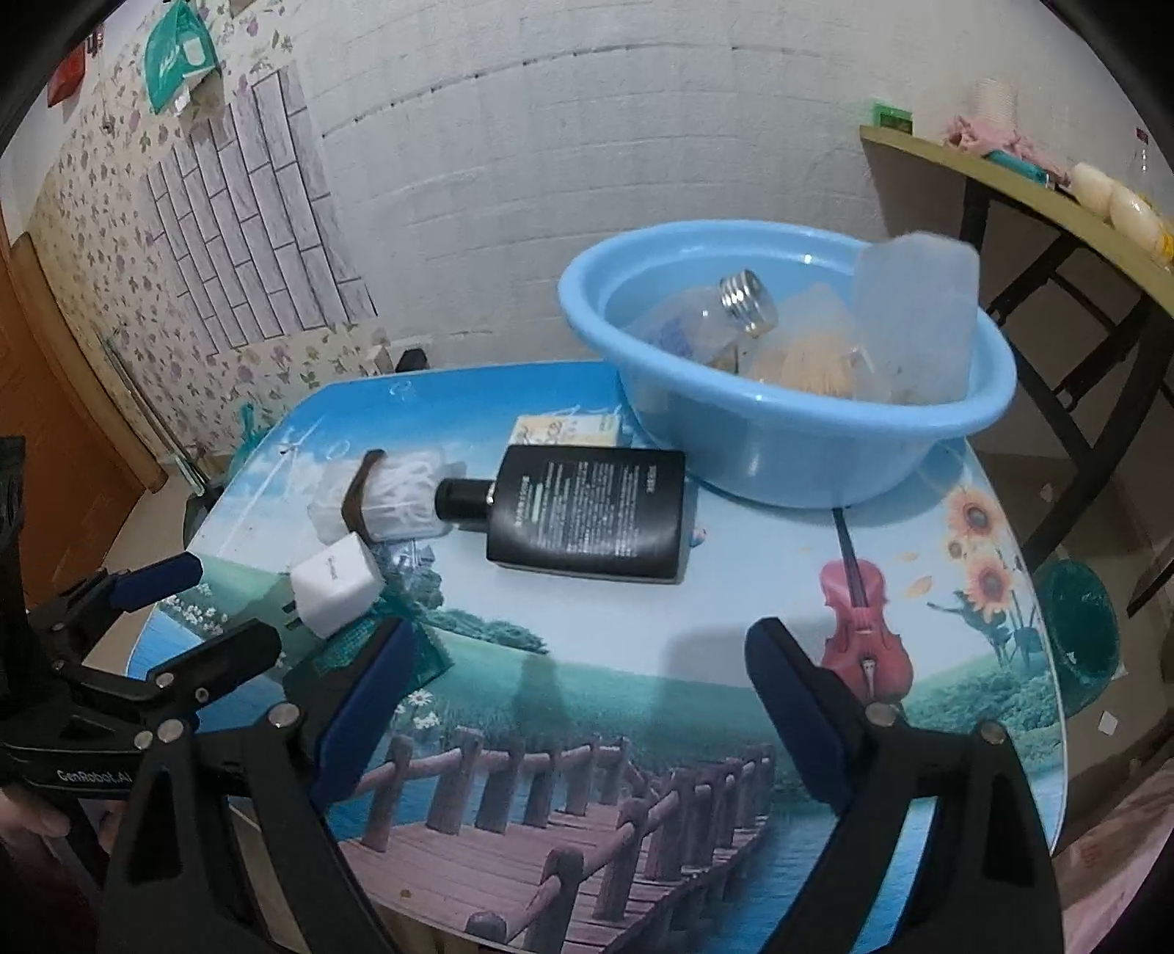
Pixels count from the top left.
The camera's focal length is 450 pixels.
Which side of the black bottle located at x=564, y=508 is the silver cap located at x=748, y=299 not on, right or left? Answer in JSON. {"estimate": "left"}
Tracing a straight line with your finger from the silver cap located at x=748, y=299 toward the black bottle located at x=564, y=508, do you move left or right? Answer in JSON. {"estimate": "left"}
